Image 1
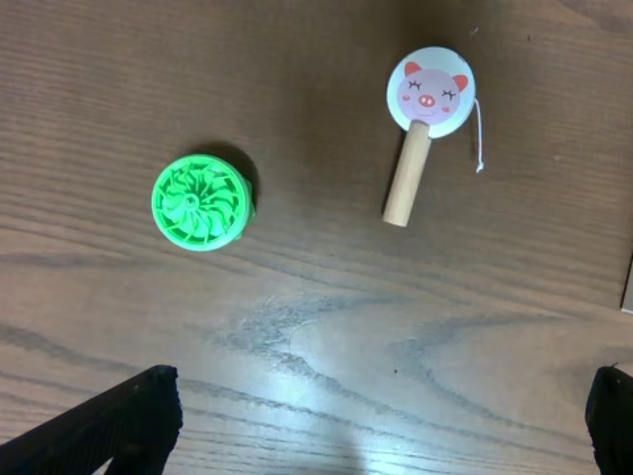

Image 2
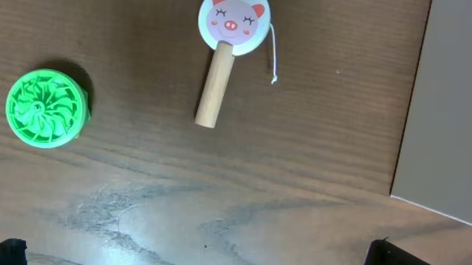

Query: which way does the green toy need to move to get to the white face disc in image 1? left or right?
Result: Right.
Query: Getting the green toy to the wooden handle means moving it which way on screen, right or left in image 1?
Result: Right.
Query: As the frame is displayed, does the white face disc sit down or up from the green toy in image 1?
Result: Up.
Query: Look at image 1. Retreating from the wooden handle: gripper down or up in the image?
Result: Down.
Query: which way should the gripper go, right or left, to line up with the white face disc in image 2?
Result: Right.
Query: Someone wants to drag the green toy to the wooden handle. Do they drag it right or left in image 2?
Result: Right.
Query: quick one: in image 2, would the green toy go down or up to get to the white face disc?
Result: Up.
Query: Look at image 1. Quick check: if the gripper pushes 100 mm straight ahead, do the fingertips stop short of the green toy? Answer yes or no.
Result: Yes.
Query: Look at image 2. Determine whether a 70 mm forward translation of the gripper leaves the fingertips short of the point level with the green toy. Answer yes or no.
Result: Yes.
